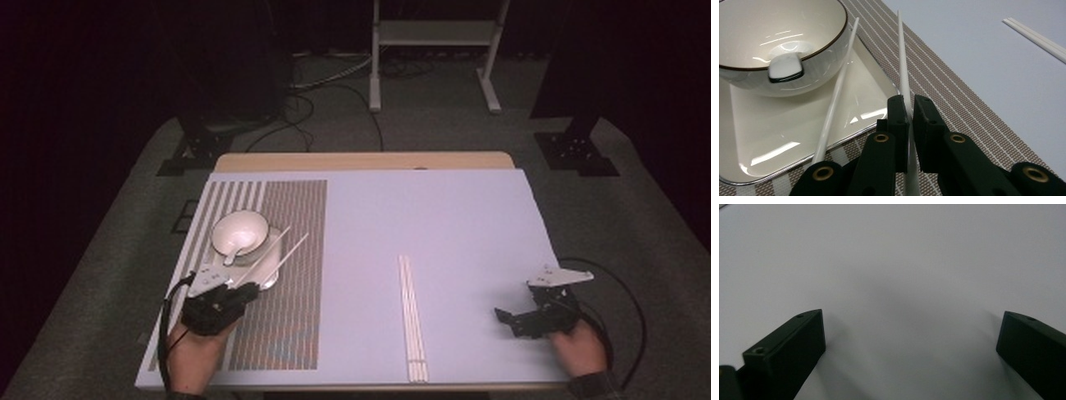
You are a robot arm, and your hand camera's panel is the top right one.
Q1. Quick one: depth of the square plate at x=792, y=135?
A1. 15.5 cm.

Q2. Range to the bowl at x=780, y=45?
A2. 18.9 cm.

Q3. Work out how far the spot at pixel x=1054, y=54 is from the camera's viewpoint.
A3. 25.0 cm.

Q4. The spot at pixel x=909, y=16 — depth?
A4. 28.3 cm.

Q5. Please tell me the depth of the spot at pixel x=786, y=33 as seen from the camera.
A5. 19.0 cm.

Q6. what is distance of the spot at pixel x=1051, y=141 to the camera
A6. 17.4 cm.

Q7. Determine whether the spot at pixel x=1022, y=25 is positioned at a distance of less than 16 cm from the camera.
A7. No.

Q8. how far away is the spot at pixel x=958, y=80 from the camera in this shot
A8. 21.0 cm.

